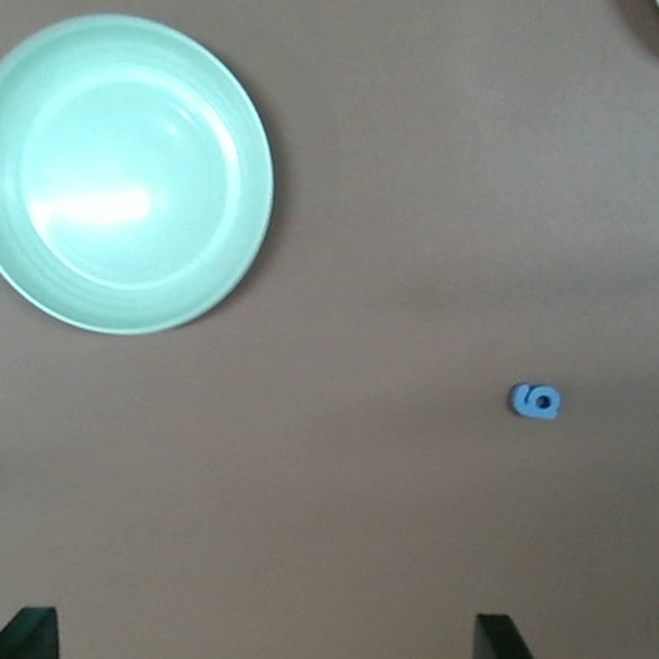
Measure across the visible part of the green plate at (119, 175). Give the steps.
Real size ~ 20.1 cm
Edge pixels: (118, 15), (118, 334)
Apparent size = 334 - 15 = 319 px
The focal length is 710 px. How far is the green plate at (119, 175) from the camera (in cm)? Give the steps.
Distance from the camera = focal length * real size / apparent size = 710 * 20.1 / 319 = 44.7 cm
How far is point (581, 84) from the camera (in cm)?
47.8
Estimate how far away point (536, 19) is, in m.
0.47
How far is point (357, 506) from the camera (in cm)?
53.0
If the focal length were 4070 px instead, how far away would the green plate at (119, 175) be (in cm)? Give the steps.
Distance from the camera = focal length * real size / apparent size = 4070 * 20.1 / 319 = 256.4 cm
